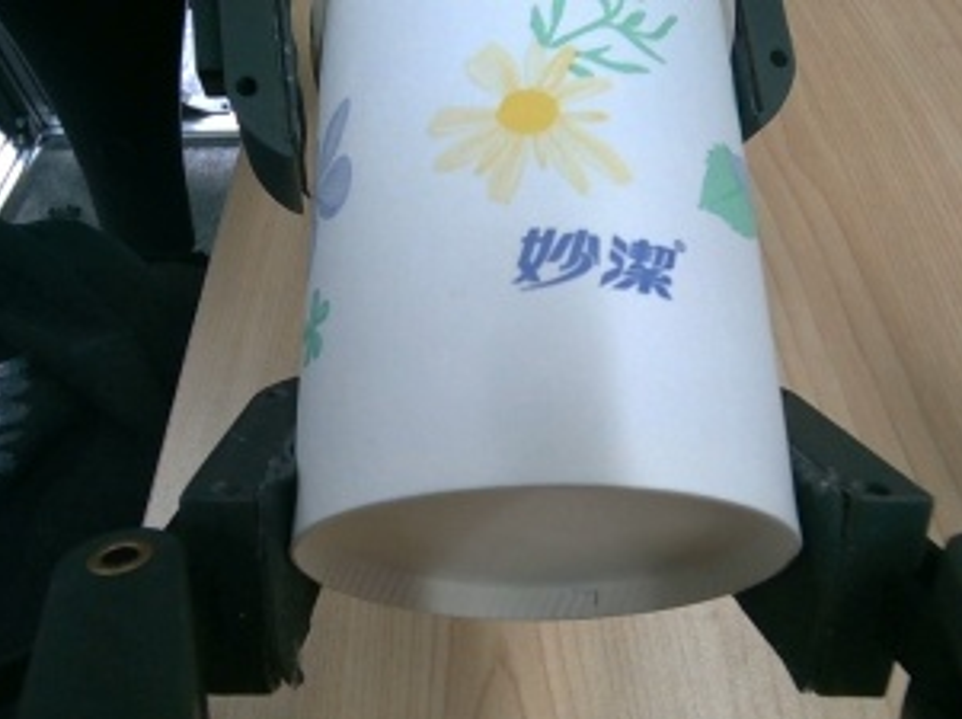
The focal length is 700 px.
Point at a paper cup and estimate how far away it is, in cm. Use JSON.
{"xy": [548, 321], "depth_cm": 6.3}
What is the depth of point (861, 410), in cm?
20.9
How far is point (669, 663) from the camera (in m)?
0.172
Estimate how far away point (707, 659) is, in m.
0.172
